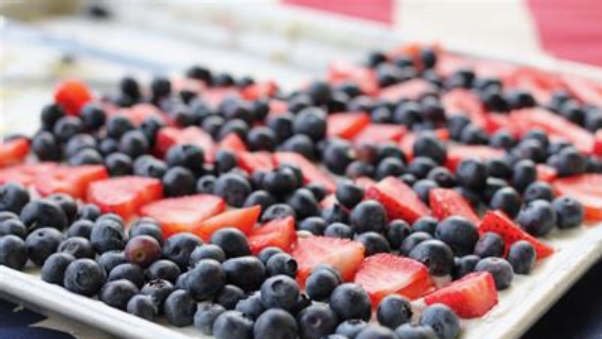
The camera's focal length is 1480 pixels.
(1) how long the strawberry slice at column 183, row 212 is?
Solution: 3.1 cm
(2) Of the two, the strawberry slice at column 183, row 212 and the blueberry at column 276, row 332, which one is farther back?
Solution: The strawberry slice
